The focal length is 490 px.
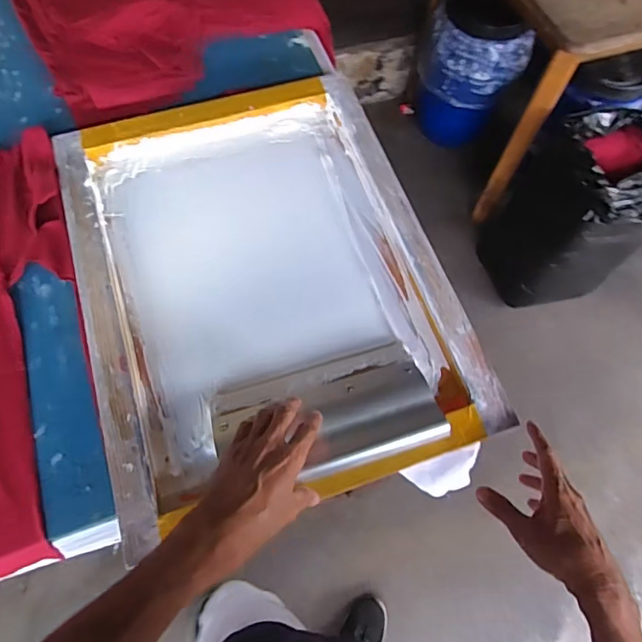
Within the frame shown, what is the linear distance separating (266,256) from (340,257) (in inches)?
4.11

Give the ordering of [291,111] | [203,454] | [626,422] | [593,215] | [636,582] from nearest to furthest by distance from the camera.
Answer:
[203,454] < [291,111] < [593,215] < [636,582] < [626,422]

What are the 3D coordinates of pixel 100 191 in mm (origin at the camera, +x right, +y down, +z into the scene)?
(-326, -192, 731)

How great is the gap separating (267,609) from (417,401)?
391 millimetres

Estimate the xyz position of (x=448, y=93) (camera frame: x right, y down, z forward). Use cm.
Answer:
(44.1, -78.8, 170.6)

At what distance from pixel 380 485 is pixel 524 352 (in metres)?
0.72

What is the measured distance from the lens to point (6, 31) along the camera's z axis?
34.47 inches

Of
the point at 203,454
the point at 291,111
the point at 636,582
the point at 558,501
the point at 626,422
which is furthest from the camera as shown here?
the point at 626,422

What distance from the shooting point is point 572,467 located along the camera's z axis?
1.55 m

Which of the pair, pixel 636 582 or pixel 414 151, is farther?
pixel 414 151

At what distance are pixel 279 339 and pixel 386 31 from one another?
7.306 ft

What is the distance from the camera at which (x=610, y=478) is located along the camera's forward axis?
1508mm

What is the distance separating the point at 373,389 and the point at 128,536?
0.31 metres

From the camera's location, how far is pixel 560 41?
3.825 feet

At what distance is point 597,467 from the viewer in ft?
4.98

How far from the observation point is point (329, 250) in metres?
0.70

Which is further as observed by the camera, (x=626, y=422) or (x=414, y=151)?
(x=414, y=151)

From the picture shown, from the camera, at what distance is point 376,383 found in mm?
587

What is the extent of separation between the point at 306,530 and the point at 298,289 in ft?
3.03

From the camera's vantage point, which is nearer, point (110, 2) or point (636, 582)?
point (110, 2)

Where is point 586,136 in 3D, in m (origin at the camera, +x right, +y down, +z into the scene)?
(0.710, -0.493, 1.319)

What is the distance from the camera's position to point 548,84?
4.308 feet

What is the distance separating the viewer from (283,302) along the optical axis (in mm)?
674
